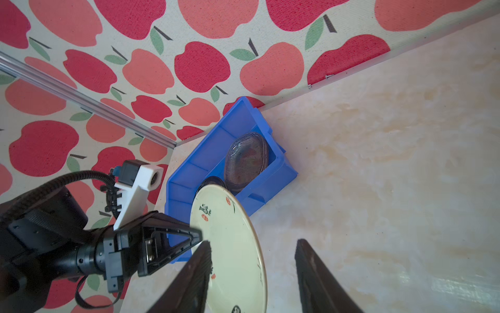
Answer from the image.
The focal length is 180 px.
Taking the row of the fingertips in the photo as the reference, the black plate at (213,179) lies above it.
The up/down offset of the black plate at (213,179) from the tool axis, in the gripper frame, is 8.1 inches down.
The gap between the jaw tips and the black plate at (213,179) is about 16.4 inches.
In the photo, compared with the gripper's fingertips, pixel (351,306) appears lower.
